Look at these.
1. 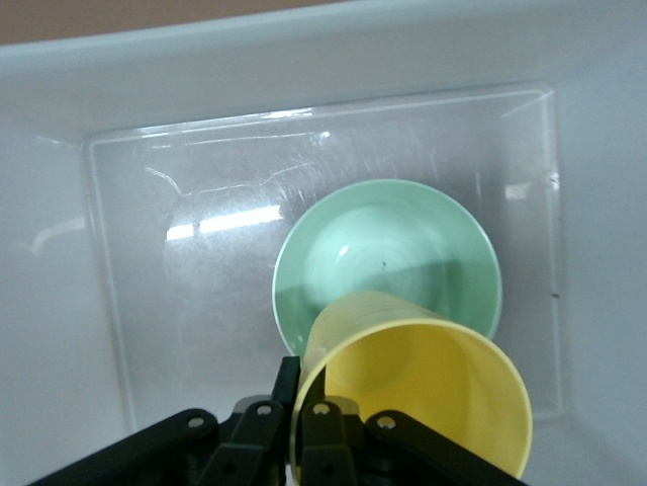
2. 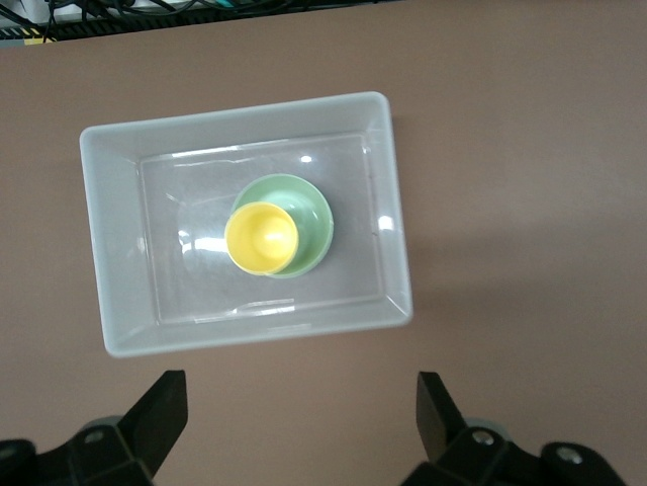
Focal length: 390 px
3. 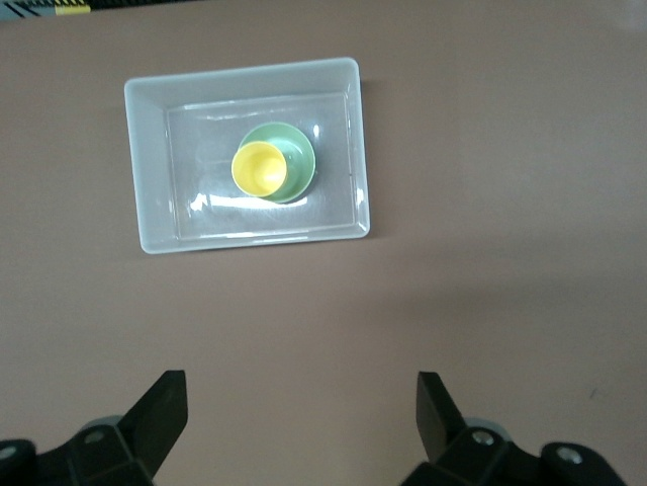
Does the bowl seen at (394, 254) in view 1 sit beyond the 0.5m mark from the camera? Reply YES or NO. NO.
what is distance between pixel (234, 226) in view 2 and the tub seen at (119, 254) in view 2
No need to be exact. 0.16m.
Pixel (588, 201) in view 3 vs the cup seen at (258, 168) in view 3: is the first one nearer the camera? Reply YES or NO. NO.
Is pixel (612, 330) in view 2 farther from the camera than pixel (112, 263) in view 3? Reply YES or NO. NO.
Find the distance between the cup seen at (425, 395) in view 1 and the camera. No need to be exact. 0.19m.
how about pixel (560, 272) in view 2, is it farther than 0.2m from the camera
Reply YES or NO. YES.
